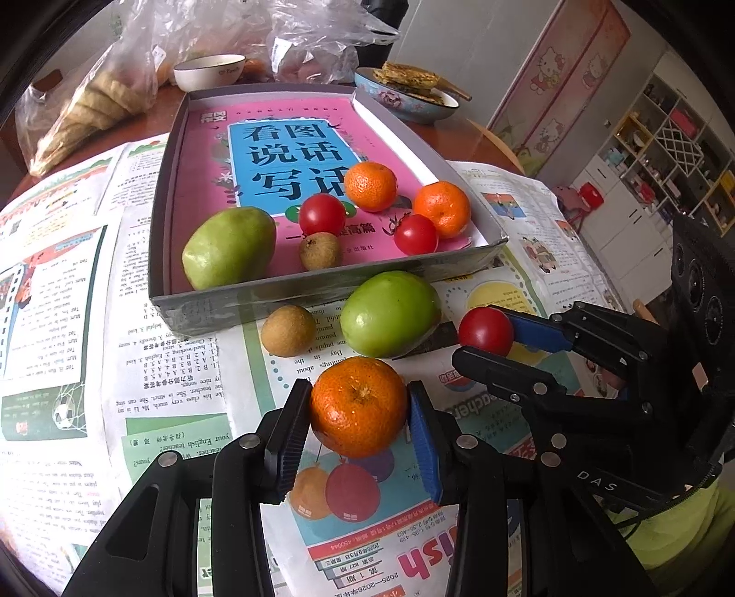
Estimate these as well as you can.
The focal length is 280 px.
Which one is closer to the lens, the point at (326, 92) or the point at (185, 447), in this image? The point at (185, 447).
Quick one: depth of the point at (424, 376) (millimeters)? Approximately 156 mm.
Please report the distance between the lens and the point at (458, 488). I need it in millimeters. Approximately 65 mm.
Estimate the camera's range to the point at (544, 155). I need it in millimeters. Approximately 1643 mm.
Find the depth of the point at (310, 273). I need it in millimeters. Approximately 122 mm.
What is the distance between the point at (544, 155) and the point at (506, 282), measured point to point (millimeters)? Approximately 2303 mm.
